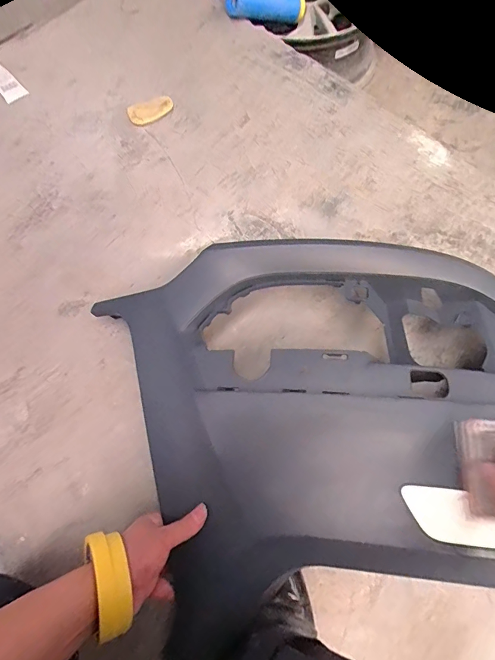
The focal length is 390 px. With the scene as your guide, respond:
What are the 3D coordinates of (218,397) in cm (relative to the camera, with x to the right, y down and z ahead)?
(-3.6, 8.3, 48.3)

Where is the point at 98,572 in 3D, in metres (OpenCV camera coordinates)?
(-0.138, 0.223, 0.361)

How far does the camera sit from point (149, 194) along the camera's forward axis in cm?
80.0

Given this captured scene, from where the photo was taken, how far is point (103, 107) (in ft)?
3.161

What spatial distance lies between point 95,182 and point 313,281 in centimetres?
54.3

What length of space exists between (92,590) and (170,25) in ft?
4.883

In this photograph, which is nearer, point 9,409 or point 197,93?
point 9,409

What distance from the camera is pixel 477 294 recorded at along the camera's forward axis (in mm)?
576

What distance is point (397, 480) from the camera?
0.423 meters

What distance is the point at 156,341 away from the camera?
547 mm

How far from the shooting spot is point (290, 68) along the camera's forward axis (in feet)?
3.426

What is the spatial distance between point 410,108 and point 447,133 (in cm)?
15.8

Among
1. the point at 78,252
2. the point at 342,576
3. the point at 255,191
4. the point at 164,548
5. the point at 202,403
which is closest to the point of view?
the point at 164,548

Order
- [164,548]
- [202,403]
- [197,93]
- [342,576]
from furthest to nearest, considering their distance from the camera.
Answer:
1. [197,93]
2. [342,576]
3. [202,403]
4. [164,548]

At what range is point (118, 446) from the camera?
57.4cm

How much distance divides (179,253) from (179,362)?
28.2 centimetres

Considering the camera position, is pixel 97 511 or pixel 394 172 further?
pixel 394 172

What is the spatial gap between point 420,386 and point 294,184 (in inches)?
20.03

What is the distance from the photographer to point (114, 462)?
0.569 m

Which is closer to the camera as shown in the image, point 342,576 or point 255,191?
point 342,576

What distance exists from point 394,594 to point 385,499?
213 mm

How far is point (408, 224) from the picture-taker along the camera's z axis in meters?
0.791

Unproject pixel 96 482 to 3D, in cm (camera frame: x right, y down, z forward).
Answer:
(-21.8, 22.0, 56.2)
